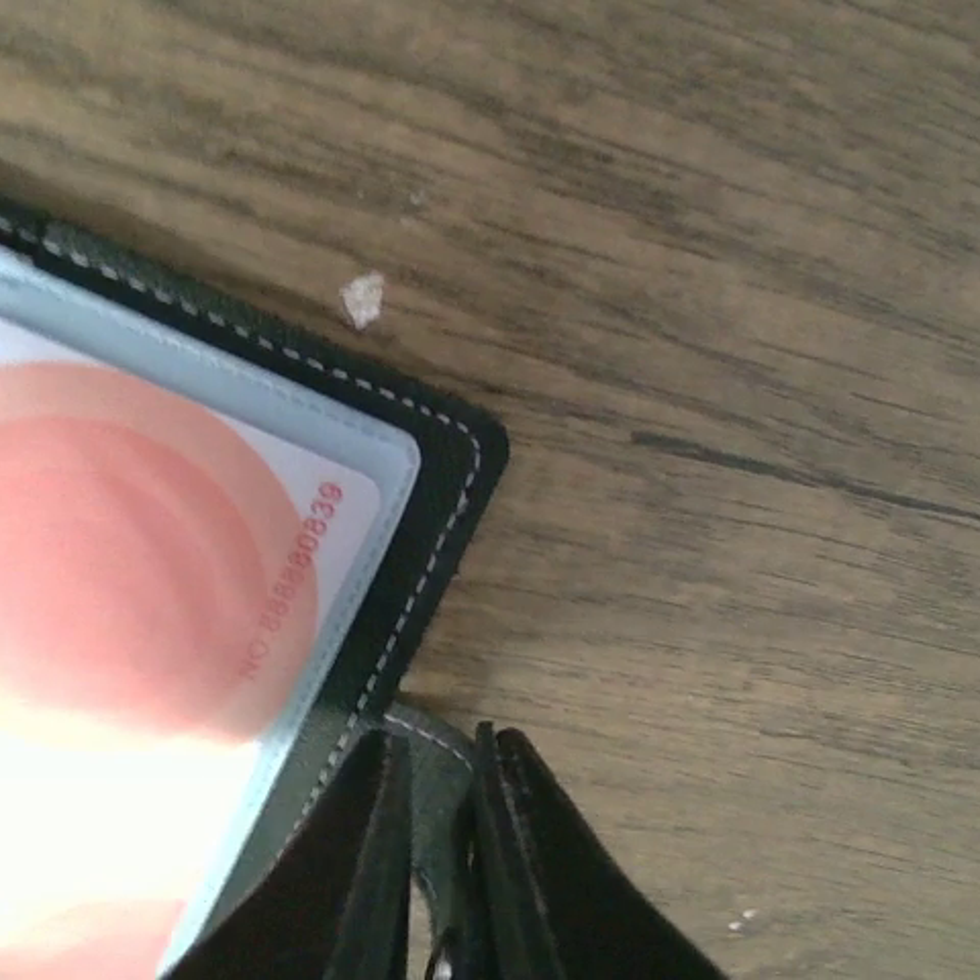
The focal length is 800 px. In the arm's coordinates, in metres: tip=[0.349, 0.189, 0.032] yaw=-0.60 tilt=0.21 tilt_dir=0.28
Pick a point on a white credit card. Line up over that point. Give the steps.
White credit card: pixel (62, 593)
Spot straight below the gripper: (424, 701)
Error right in the picture ≈ -0.044 m
Error up in the picture ≈ 0.022 m
Picture right, in the arm's axes = (cos(yaw), sin(yaw)) = (cos(-0.60), sin(-0.60)) = (0.825, -0.565)
Picture up, in the arm's axes = (-sin(yaw), cos(yaw)) = (0.565, 0.825)
Move = error right × picture right + error up × picture up = -0.044 × (0.825, -0.565) + 0.022 × (0.565, 0.825) = (-0.024, 0.043) m
New position = tip + move = (0.349, 0.189) + (-0.024, 0.043) = (0.325, 0.232) m
Length of the move = √((-0.024)² + 0.043²) = 0.049 m
Already lined up (within 0.02 m)? 0.049 ≥ 0.02, so no
